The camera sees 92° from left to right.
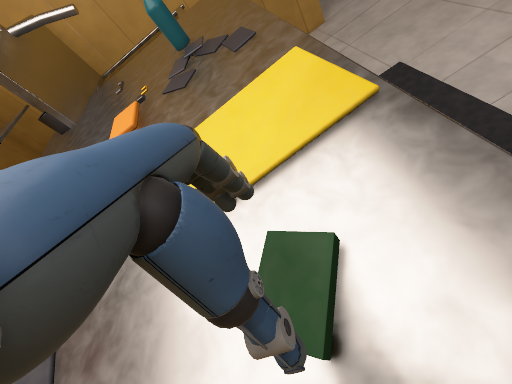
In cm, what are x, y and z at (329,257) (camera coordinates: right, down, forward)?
(9.0, 8.0, 30.2)

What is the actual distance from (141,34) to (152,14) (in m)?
1.24

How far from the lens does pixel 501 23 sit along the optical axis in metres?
1.41

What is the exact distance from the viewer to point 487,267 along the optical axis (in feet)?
0.81

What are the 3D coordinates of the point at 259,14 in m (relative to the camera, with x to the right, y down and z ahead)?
(0.013, -0.674, 0.937)

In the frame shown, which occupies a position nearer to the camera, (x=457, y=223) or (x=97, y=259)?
(x=97, y=259)

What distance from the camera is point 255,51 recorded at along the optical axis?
78.5cm

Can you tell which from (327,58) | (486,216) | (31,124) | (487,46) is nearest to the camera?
(486,216)

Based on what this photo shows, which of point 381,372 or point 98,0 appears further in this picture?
point 98,0

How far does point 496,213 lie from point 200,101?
760 mm

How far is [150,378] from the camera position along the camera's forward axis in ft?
1.22

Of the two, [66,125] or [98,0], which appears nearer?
[66,125]

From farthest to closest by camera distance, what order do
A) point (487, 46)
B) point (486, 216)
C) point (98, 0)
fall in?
1. point (98, 0)
2. point (487, 46)
3. point (486, 216)

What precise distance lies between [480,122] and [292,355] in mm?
1505

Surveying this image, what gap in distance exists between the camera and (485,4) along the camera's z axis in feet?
5.04

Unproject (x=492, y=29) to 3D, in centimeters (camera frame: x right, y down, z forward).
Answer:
(135.7, -93.3, 141.8)

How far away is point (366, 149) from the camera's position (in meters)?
0.39

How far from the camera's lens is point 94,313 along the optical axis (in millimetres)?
519

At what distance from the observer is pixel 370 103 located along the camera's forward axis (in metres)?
0.43

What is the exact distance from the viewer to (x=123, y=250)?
3.59 inches

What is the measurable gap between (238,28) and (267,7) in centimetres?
163.3

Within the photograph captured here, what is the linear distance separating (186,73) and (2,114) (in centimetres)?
235.2

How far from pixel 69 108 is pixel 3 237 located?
196.5 centimetres
